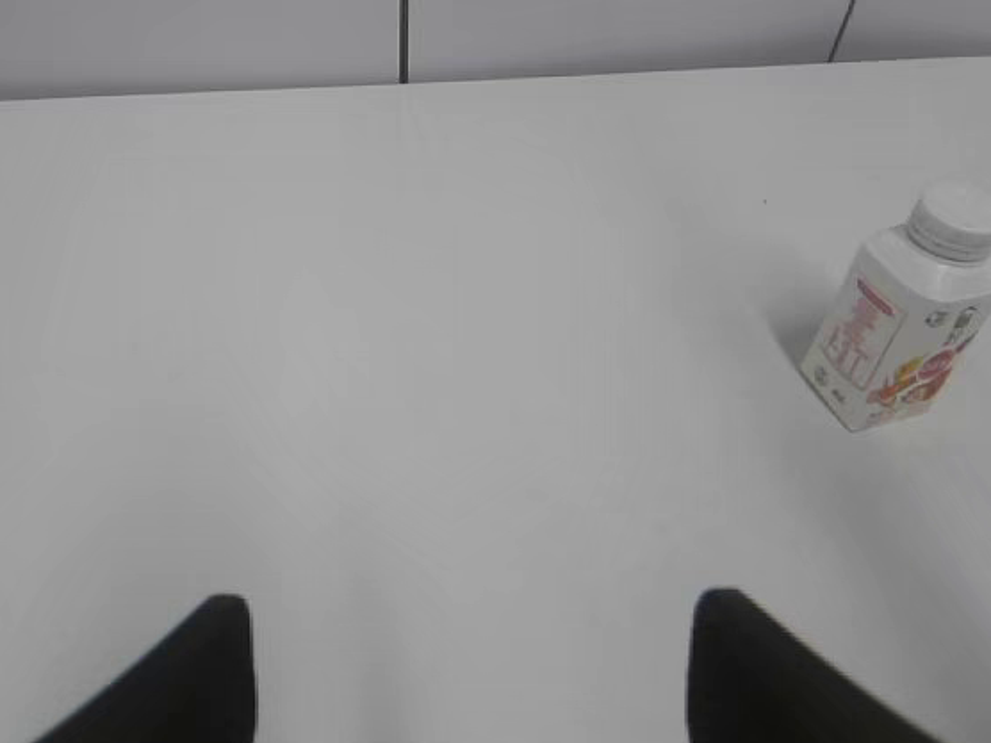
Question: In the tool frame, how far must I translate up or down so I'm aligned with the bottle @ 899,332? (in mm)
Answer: down by 49

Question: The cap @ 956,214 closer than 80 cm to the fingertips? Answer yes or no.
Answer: yes

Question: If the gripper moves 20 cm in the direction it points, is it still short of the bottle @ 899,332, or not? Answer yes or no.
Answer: yes

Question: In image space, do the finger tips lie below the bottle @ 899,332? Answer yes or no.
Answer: yes

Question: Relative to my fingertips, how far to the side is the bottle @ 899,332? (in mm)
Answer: right by 214

